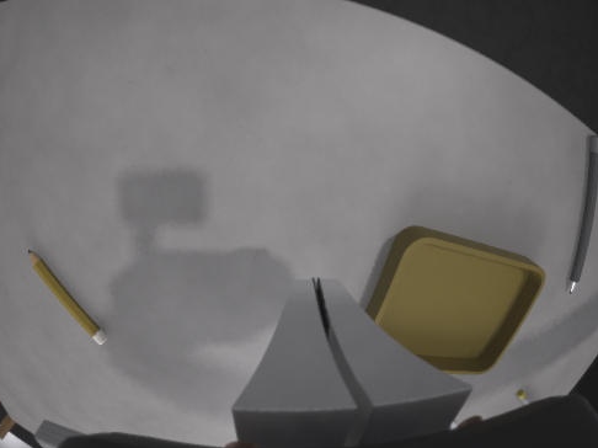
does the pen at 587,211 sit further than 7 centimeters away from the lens Yes
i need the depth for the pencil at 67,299 Approx. 18.2 centimeters
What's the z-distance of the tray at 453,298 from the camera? Approx. 18.4 centimeters
